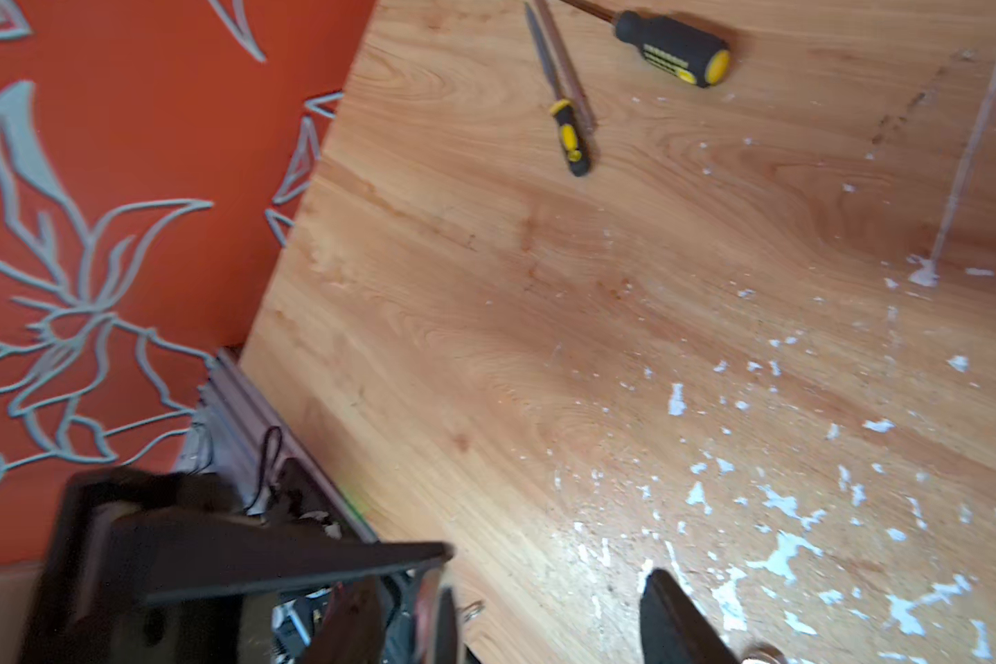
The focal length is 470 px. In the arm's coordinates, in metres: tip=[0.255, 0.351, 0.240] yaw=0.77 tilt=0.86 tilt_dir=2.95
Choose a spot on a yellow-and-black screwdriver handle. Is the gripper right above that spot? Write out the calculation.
Yellow-and-black screwdriver handle: pixel (564, 116)
Going straight down, the gripper lands at: (719, 487)
Gap right in the image: about -0.087 m
Gap up in the image: about 0.254 m
Image right, in the arm's axes = (cos(yaw), sin(yaw)) = (cos(0.77), sin(0.77)) = (0.718, 0.696)
Image up, in the arm's axes = (-sin(yaw), cos(yaw)) = (-0.696, 0.718)
Move = gap right * image right + gap up * image up = -0.087 * (0.718, 0.696) + 0.254 * (-0.696, 0.718) = (-0.239, 0.122) m
Target = tip + move = (0.255, 0.351) + (-0.239, 0.122) = (0.016, 0.473) m
Length of the move = sqrt((-0.239)^2 + 0.122^2) = 0.268 m
Lined up (within 0.02 m)? 0.268 >= 0.02, so no
